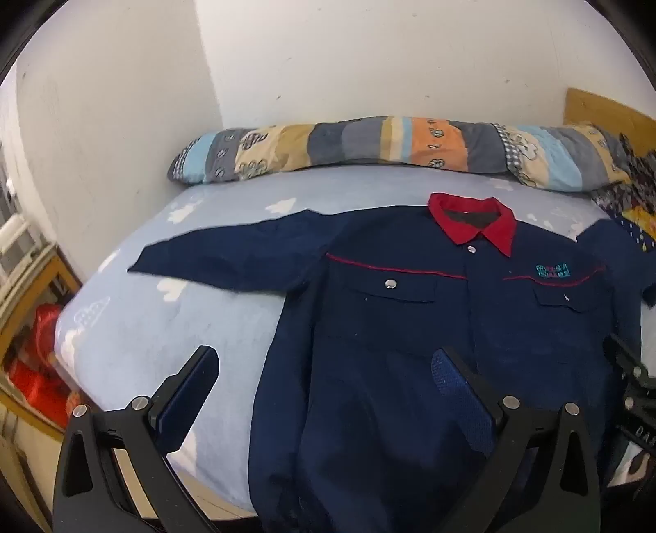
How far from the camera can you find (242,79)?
3.304 ft

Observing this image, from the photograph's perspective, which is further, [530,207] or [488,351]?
[530,207]

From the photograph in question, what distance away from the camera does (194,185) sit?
0.946m

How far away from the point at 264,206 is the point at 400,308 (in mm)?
474

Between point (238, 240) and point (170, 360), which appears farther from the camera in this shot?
point (238, 240)

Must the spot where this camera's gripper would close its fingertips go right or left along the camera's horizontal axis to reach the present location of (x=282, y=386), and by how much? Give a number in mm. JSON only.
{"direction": "left", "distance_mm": 42}

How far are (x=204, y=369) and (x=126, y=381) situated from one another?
1.067 feet

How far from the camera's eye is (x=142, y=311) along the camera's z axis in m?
0.384

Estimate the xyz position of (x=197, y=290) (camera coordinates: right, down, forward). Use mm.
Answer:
(-225, 27, 403)

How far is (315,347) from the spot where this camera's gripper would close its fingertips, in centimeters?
13.0

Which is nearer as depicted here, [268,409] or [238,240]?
[268,409]

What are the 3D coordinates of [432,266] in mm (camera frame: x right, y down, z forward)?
(152, -12, 338)

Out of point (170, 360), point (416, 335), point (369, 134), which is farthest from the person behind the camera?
point (369, 134)

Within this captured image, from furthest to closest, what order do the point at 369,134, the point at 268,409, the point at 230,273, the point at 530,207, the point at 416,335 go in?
the point at 369,134 → the point at 530,207 → the point at 230,273 → the point at 416,335 → the point at 268,409

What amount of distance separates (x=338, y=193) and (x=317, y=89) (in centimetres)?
82.2

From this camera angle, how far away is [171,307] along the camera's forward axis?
37.8 centimetres

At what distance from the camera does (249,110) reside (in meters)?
1.130

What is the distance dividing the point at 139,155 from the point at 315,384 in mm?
1045

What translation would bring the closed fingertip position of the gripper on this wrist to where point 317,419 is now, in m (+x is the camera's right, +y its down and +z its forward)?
(-0.007, 0.091, 0.062)

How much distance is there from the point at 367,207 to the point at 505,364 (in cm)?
41.9

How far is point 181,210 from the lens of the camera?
78.2cm

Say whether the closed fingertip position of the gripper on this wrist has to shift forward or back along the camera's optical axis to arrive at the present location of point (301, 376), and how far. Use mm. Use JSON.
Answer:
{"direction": "forward", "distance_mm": 100}

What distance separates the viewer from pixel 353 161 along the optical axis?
2.375 ft

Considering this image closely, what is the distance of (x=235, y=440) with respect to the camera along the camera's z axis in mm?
204

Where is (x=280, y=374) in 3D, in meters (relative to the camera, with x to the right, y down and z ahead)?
(-0.045, 0.100, 0.236)

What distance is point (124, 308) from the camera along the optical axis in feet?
1.311

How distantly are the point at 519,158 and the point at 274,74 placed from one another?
1.173 m
